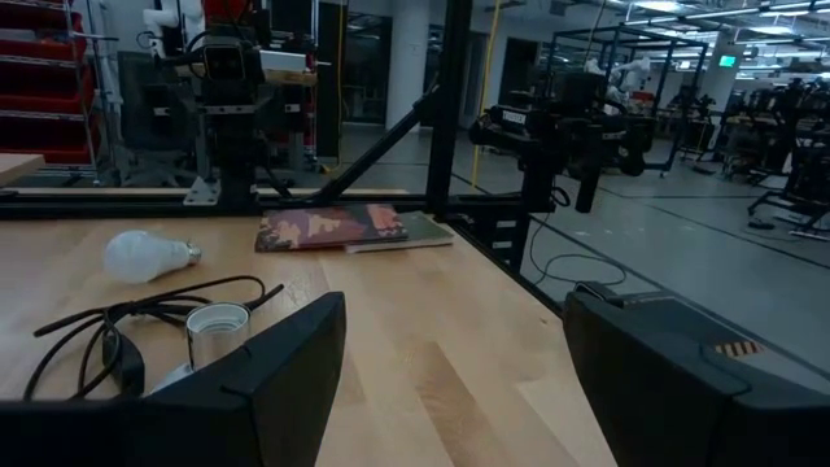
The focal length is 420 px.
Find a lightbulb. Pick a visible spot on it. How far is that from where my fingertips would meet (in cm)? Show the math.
Where the fingertips would meet: at (456, 311), depth ~ 11.0 cm
Lightbulb: at (143, 254), depth ~ 44.8 cm
Forward = object depth - fingertip depth = 44.8 - 11.0 = 33.8 cm
Right of the fingertips ~ -30.6 cm
Down from the fingertips ~ -0.1 cm
Total distance = sqrt(forward**2 + right**2 + down**2) = sqrt(33.8**2 + (-30.6)**2 + (-0.1)**2) = 45.6 cm
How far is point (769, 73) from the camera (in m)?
4.464
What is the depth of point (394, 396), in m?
0.342
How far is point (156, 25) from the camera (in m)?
2.416
